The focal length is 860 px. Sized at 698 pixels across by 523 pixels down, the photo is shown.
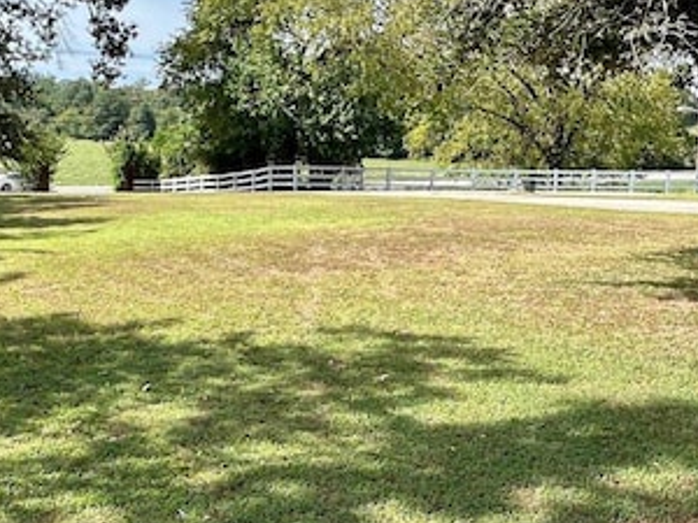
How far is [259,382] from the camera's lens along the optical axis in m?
5.61

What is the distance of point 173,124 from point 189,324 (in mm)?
35242

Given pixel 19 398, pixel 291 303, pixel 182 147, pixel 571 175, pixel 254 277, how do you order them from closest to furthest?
pixel 19 398 < pixel 291 303 < pixel 254 277 < pixel 571 175 < pixel 182 147

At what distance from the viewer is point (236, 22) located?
3641 cm

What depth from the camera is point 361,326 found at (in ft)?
23.9

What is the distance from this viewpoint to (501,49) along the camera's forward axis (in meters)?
8.26

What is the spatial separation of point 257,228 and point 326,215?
11.1 ft

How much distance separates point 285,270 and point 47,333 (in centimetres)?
384

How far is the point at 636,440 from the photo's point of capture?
4567 millimetres

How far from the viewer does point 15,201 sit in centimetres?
2185

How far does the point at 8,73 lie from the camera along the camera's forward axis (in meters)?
29.1

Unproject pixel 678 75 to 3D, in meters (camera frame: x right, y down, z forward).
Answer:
(3.85, -2.18, 9.91)

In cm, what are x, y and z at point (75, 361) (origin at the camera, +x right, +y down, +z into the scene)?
(-191, 69, 609)

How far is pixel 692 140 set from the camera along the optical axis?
5048cm

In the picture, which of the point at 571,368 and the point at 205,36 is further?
the point at 205,36

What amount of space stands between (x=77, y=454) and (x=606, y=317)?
16.6 ft

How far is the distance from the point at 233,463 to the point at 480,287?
18.1 ft

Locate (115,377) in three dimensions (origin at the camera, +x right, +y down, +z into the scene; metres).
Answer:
(-1.52, 0.75, 5.68)

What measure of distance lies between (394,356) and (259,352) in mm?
999

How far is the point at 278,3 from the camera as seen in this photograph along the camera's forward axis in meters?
34.0

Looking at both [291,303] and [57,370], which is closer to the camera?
[57,370]

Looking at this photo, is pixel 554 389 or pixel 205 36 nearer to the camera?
pixel 554 389

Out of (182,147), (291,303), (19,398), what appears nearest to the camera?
(19,398)
